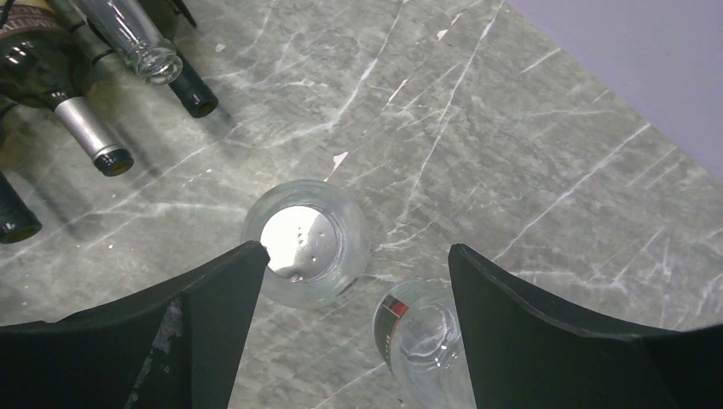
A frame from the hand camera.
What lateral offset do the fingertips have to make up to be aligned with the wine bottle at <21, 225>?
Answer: Left: 0.283 m.
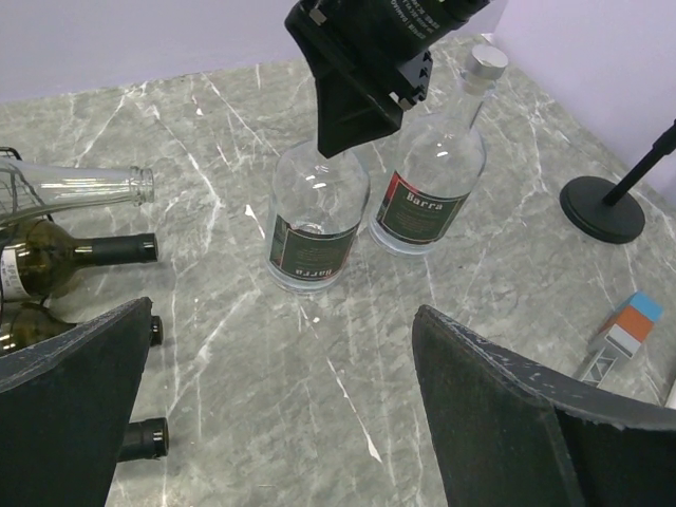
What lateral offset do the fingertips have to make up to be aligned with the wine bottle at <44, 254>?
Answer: Left: 0.228 m.
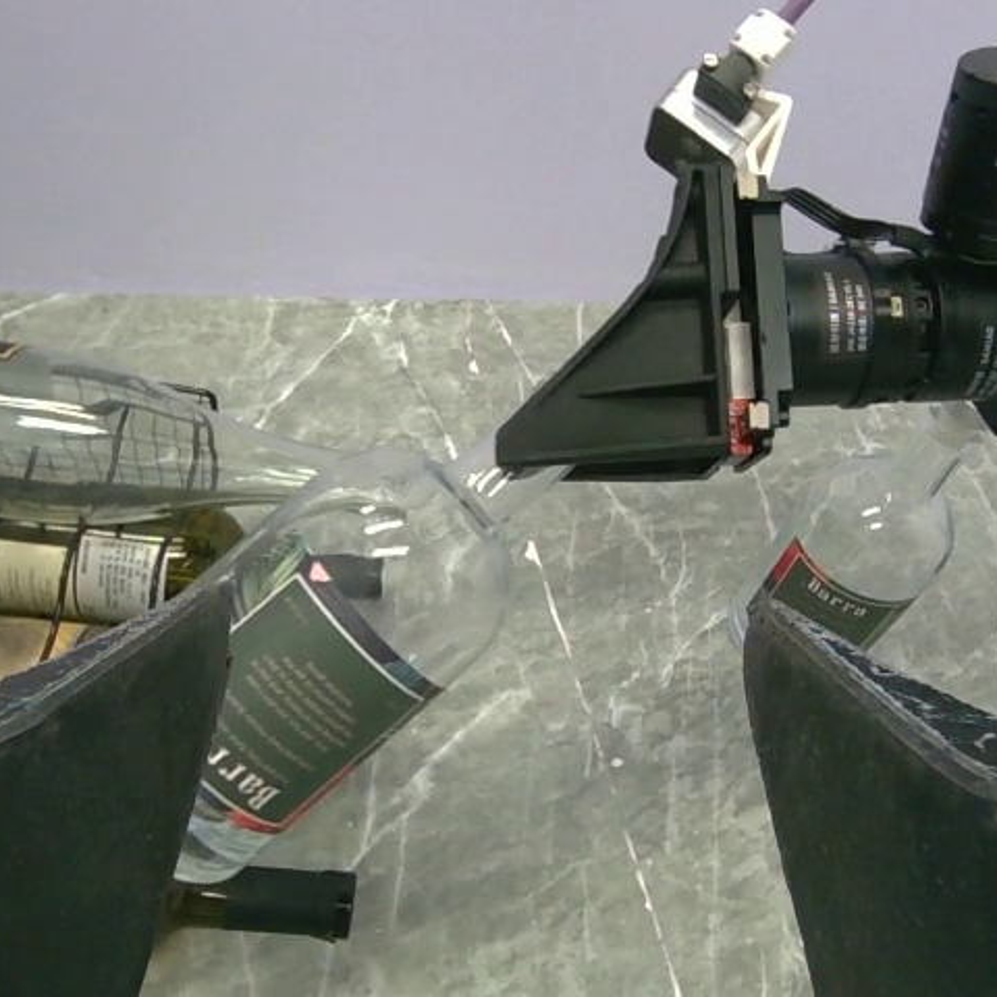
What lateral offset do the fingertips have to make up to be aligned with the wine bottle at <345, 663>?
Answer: Left: 0.053 m.
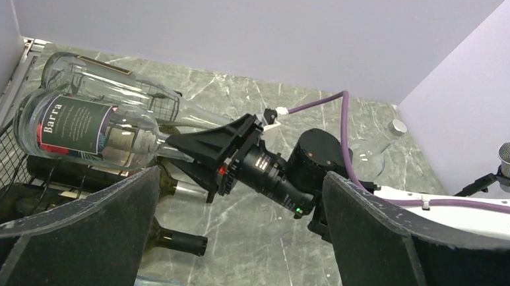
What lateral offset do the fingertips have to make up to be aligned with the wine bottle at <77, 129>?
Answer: Left: 0.213 m.
